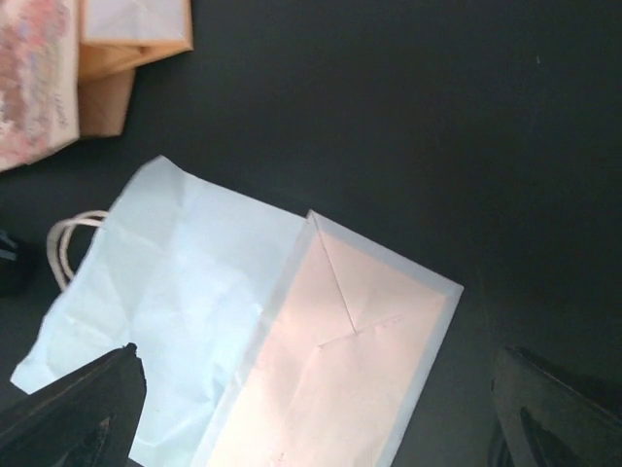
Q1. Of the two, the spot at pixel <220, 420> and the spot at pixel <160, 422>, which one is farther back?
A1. the spot at pixel <160, 422>

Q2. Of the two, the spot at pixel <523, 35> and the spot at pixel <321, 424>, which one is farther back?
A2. the spot at pixel <523, 35>

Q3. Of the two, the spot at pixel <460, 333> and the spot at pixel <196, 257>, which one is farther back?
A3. the spot at pixel <196, 257>

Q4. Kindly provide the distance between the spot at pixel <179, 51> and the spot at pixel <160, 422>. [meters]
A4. approximately 0.364 meters

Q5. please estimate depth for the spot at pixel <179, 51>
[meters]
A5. approximately 0.410 meters

